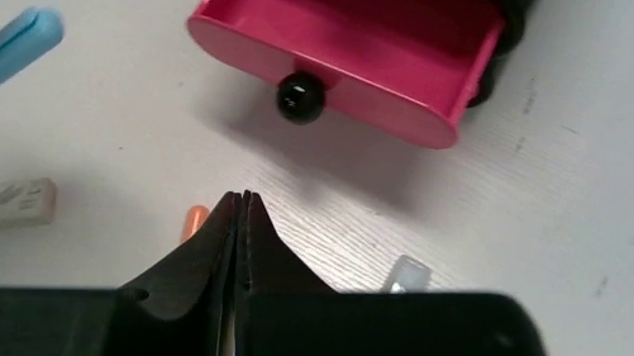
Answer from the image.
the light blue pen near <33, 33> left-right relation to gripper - left
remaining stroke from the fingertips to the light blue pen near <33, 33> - 0.113 m
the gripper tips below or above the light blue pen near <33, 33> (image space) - below
